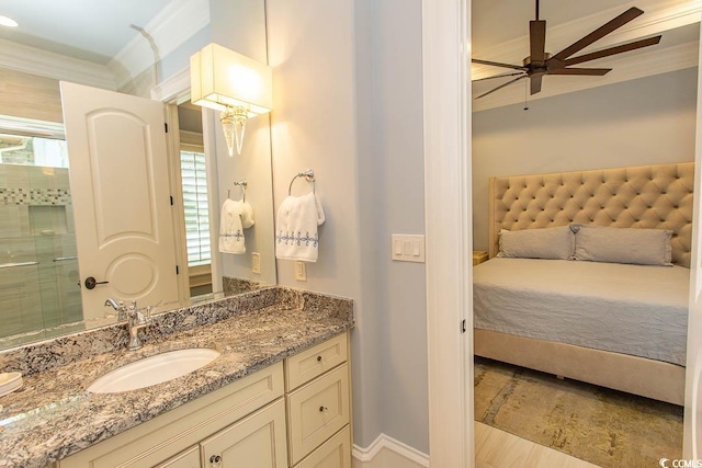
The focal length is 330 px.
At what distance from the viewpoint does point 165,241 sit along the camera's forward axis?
1414 millimetres

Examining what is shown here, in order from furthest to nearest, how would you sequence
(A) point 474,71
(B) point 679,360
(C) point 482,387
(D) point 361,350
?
(A) point 474,71
(C) point 482,387
(B) point 679,360
(D) point 361,350

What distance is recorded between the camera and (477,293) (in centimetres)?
263

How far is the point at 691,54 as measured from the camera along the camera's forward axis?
9.66ft

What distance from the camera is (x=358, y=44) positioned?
1366 mm

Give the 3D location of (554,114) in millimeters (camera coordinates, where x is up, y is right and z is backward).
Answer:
(1358, 2312, -3719)

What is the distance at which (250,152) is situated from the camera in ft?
5.64

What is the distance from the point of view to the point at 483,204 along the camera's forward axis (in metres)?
4.36

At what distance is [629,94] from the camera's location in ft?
10.8

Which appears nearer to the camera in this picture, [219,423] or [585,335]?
[219,423]

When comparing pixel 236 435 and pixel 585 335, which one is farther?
pixel 585 335

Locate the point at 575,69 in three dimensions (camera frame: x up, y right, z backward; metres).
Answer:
(1.27, 1.73, -2.52)

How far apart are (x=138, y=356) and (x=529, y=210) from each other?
160 inches

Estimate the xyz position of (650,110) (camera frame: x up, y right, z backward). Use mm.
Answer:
(1214, 2938, -3205)

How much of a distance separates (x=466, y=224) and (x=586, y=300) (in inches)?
60.5

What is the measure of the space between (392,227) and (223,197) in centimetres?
86

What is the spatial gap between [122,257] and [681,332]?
291cm

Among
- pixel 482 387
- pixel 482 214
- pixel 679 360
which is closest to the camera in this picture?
pixel 679 360

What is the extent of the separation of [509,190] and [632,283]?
1.91m

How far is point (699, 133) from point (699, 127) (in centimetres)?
2

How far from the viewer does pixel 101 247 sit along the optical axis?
48.3 inches

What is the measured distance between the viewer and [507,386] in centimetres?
238
